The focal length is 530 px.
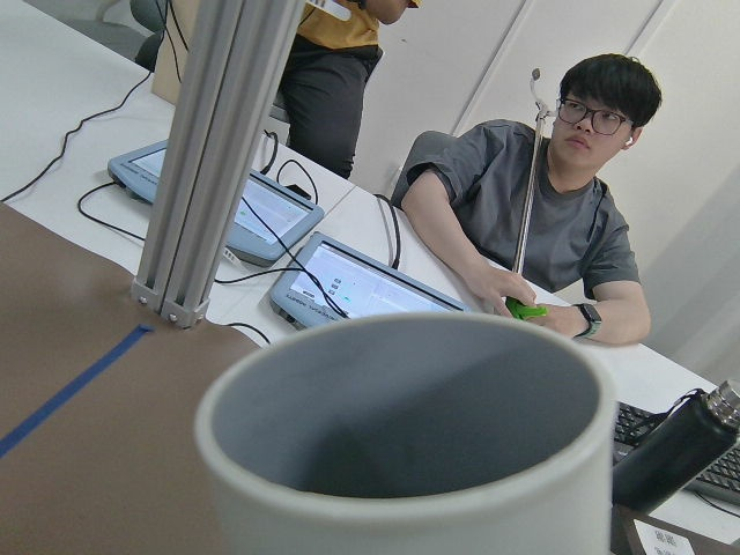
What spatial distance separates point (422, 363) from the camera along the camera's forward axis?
0.478ft

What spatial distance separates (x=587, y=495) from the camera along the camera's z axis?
9.3cm

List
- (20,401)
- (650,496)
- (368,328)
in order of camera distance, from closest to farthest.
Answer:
(368,328), (20,401), (650,496)

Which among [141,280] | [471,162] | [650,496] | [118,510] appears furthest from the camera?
[471,162]

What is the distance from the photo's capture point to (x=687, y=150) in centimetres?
209.7

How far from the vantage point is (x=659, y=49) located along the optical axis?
1974mm

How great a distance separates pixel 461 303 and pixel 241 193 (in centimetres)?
53.9

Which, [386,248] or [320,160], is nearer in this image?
[386,248]

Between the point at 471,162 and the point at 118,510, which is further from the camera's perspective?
the point at 471,162

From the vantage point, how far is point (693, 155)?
210.0 centimetres

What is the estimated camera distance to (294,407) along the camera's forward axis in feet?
0.450

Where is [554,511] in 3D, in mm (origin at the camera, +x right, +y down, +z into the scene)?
(30, 39, 88)

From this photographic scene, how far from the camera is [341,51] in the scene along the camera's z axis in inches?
57.83

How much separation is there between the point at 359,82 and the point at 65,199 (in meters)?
0.921

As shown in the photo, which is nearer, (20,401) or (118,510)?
(118,510)

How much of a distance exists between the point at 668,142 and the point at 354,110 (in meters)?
1.399

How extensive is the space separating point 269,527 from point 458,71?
230.9cm

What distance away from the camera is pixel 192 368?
48.3 centimetres

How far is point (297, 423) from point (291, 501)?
5.3cm

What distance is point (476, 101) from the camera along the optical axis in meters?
2.229

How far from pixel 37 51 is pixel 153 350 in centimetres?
90.5

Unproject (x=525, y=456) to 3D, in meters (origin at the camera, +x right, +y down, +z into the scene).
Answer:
(0.039, 0.045, 0.134)

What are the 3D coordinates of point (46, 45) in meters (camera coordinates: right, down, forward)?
(-0.670, -0.475, 1.098)
